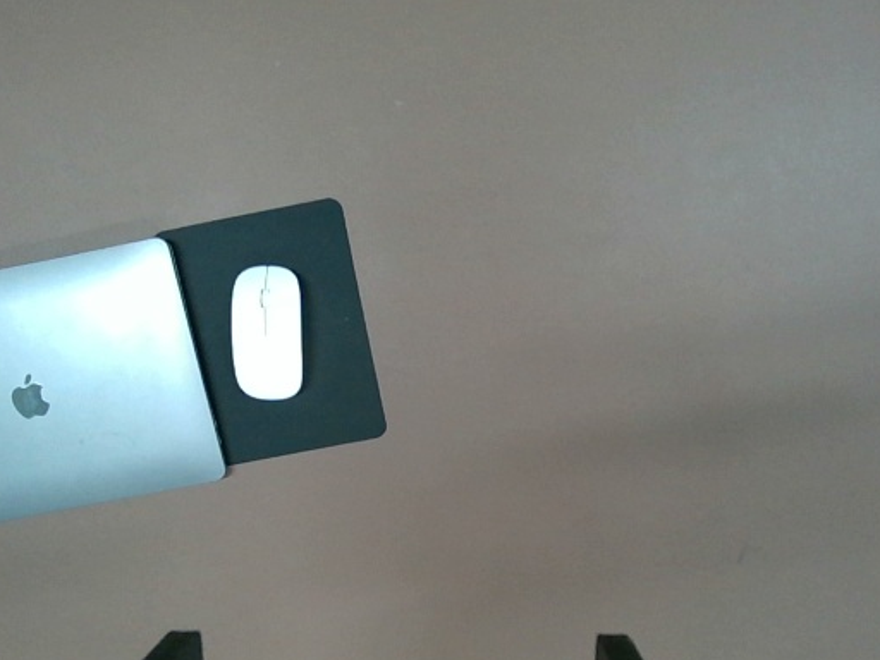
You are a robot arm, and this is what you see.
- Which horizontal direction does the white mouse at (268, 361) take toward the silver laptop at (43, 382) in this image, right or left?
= left
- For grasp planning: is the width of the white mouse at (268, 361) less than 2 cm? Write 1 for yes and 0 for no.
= 0
